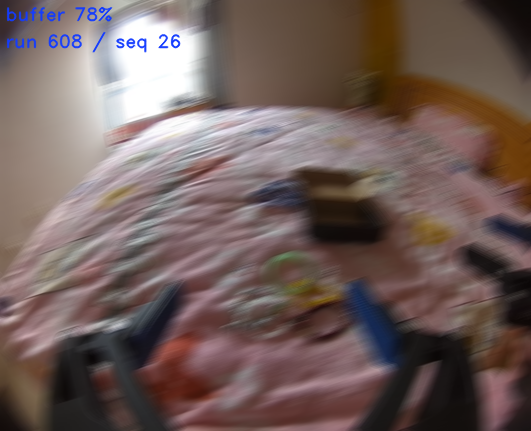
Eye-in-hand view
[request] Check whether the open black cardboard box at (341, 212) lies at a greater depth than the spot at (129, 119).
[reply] No
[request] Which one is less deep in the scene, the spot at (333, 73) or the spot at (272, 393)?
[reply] spot at (272, 393)
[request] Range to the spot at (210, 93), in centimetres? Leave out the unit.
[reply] 208.9
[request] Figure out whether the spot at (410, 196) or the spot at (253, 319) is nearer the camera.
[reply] spot at (253, 319)
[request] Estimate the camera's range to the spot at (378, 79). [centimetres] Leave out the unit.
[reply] 137.4
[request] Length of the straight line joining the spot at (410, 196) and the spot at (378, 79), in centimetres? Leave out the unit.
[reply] 180.2
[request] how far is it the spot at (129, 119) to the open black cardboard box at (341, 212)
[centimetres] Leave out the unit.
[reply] 316.8
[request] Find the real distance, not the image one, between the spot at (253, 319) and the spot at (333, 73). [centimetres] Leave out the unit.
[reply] 228.5
